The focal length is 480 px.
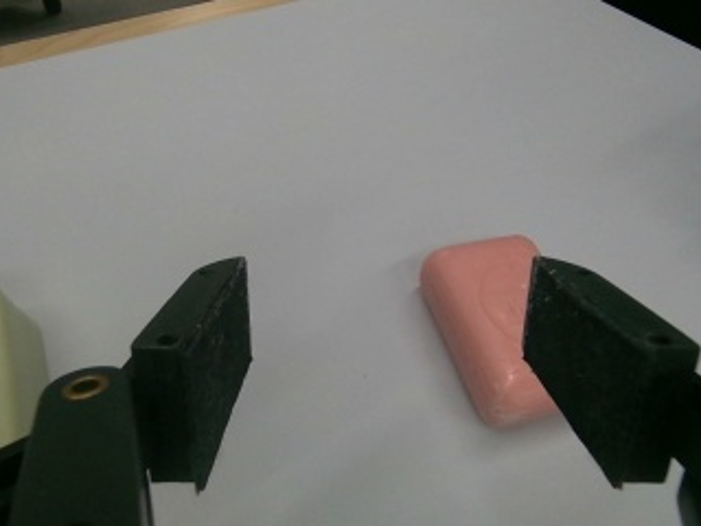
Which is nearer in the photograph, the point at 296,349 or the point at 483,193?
the point at 296,349

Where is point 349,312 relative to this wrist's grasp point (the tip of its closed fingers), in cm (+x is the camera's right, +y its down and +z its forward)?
(-0.7, 1.5, 10.4)

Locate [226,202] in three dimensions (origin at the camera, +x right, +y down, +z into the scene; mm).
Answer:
(-66, -32, 254)

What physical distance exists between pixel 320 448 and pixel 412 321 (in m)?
0.070

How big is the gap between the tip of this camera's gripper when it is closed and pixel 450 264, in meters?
0.098

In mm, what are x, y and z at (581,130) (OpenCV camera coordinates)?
(155, -89, 321)

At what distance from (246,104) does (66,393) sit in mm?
274

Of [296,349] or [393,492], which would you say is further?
[296,349]

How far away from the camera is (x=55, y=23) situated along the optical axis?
4.833ft

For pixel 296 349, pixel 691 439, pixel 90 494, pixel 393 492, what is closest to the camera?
pixel 90 494

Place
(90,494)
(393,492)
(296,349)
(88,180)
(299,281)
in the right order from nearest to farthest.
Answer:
(90,494) → (393,492) → (296,349) → (299,281) → (88,180)

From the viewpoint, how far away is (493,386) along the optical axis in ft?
0.571

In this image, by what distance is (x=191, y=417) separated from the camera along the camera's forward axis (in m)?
0.070

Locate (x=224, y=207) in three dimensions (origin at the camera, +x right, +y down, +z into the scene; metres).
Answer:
(-0.067, -0.030, 0.251)

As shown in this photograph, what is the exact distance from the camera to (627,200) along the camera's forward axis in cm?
28.2

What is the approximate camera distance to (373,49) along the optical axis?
0.364 meters

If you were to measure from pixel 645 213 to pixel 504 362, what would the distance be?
16.3cm

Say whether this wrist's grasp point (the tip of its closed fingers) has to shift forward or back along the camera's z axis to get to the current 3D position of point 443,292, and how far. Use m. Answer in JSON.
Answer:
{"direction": "forward", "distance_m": 0.086}

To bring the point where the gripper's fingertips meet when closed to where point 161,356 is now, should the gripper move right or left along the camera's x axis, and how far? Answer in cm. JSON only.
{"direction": "left", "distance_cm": 3.4}

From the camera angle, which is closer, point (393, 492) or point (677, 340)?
point (677, 340)

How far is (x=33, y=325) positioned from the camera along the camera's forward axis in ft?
0.634

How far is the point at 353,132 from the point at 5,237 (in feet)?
0.652

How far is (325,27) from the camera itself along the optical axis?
1.251 feet

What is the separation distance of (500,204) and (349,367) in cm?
13.4

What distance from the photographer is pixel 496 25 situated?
405 millimetres

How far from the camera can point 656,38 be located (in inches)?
16.27

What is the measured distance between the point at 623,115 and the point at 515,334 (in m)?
0.238
